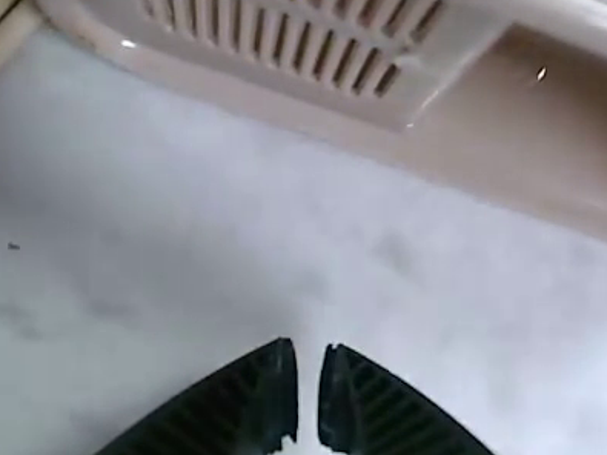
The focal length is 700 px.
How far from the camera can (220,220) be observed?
168 mm

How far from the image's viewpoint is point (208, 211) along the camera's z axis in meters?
0.168

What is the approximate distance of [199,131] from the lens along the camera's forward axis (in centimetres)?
16.9

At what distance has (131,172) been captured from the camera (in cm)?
16.5

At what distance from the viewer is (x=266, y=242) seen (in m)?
0.169

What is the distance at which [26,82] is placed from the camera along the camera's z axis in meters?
0.165

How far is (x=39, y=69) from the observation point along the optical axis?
6.52 inches
